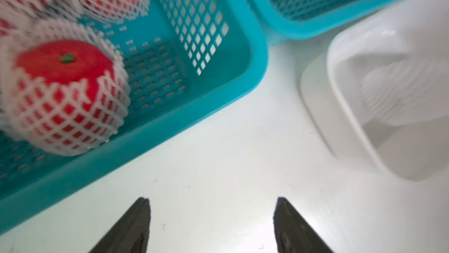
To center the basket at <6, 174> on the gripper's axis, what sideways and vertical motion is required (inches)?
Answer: It's 7.6 inches left and 1.9 inches down in the gripper's frame.
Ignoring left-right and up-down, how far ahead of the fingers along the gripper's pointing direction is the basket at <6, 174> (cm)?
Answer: 6.3 centimetres ahead.
